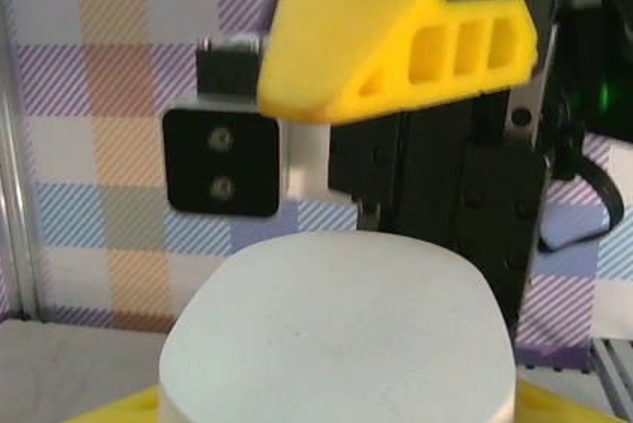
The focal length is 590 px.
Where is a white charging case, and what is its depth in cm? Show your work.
Location: (339, 365)
Endpoints: (161, 390), (514, 390)
Size in pixels = 514 - 161 = 353 px
Real size ≈ 3.6 cm
Distance from the camera = focal length * real size / size in pixels = 590 * 3.6 / 353 = 6.0 cm
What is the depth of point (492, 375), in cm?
6.1
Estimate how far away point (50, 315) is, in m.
0.820
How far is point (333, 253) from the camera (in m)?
0.089
